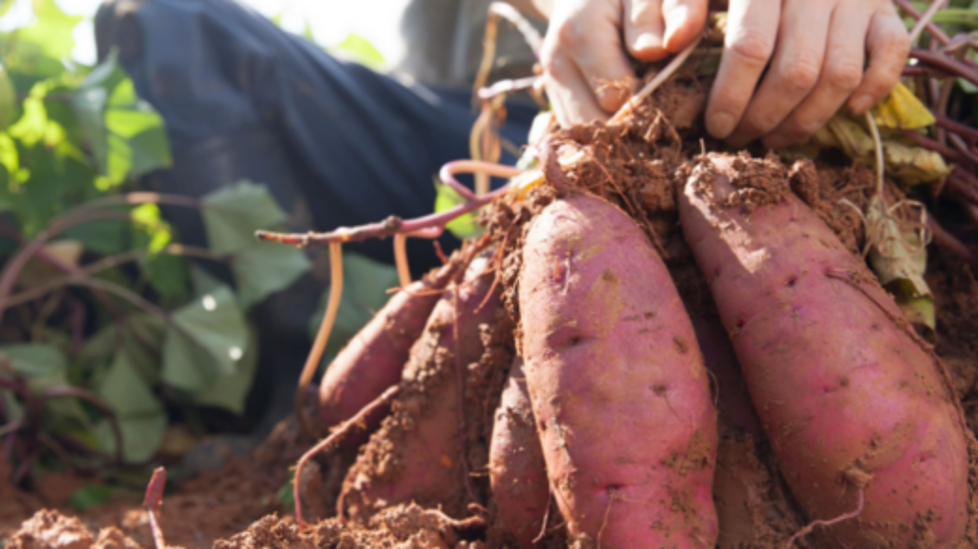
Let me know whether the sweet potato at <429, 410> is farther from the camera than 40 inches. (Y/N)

N.

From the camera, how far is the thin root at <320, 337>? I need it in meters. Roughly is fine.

0.50 meters.

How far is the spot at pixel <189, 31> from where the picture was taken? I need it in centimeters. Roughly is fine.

84 centimeters.

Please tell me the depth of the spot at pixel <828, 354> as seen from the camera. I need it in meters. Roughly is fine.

0.37 meters.

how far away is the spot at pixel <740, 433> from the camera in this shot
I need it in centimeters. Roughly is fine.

40 centimeters.

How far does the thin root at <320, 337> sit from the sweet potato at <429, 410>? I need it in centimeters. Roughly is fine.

9 centimeters.

